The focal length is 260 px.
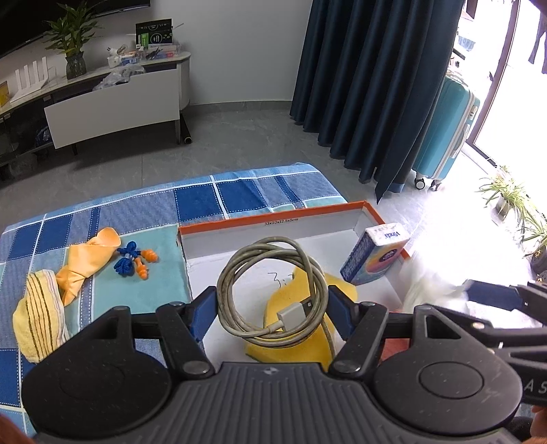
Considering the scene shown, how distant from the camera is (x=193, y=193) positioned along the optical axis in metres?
0.353

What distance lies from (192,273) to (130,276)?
0.074 meters

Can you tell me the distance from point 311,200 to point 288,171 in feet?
0.267

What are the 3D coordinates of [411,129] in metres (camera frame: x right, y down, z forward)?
(0.518, -0.388, 0.792)

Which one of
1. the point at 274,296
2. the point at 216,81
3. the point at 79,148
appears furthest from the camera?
the point at 216,81

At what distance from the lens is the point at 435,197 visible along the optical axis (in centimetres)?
119.6

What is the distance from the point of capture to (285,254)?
145mm

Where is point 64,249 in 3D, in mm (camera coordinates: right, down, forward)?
(-275, 21, 255)

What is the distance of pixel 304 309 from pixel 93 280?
0.790 feet

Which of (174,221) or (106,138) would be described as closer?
(174,221)

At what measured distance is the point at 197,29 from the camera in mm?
1019

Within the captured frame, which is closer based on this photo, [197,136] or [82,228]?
[82,228]

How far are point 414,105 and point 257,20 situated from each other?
3.379ft

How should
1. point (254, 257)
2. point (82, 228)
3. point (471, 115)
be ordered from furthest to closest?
1. point (471, 115)
2. point (82, 228)
3. point (254, 257)

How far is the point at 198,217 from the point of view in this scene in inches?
12.70

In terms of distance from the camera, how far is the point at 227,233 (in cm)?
26.7

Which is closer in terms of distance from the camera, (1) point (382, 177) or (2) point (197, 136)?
(1) point (382, 177)

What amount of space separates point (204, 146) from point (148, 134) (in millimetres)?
371

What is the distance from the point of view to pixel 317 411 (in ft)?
0.146

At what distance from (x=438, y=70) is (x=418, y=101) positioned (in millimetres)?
153

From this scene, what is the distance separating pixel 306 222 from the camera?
0.975ft

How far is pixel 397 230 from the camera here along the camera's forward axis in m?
0.241

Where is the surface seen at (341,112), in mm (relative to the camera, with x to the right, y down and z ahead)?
(356, -623, 1178)
